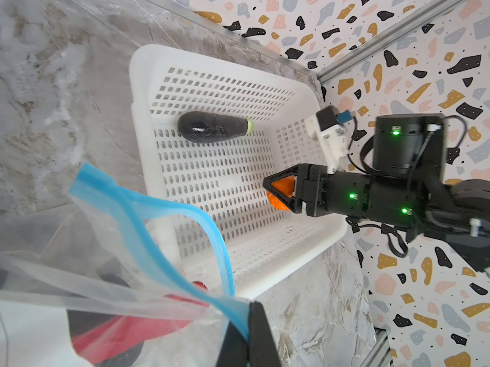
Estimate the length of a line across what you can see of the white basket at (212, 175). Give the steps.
Real size ≈ 26.3 cm
Opposite edges: (211, 58), (265, 290)
Size in the image = √((265 − 211)² + (290 − 58)²) = 238 px
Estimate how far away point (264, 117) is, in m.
0.49
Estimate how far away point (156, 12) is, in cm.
38.3
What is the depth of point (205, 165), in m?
0.39
